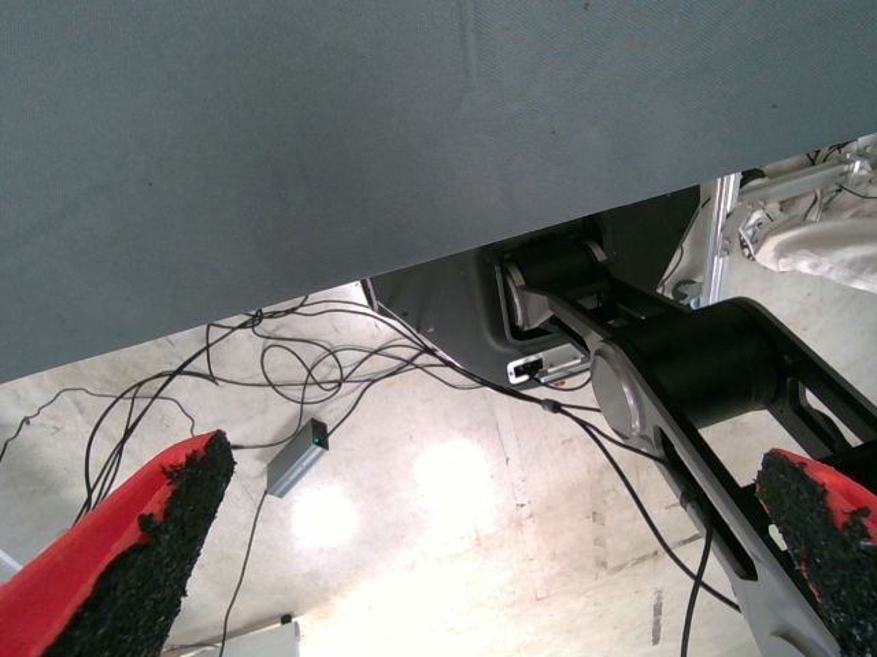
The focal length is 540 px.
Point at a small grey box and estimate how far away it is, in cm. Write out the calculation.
Location: (298, 456)
Endpoints: (266, 491), (326, 425)
Size in pixels = √((326 - 266)² + (491 - 425)²) = 89 px
True size ≈ 23.9 cm
Depth = focal length × true size / size in pixels = 540 × 23.9 / 89 = 145.0 cm
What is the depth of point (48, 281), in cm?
19.1
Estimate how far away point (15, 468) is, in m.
1.175
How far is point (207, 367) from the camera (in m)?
1.176
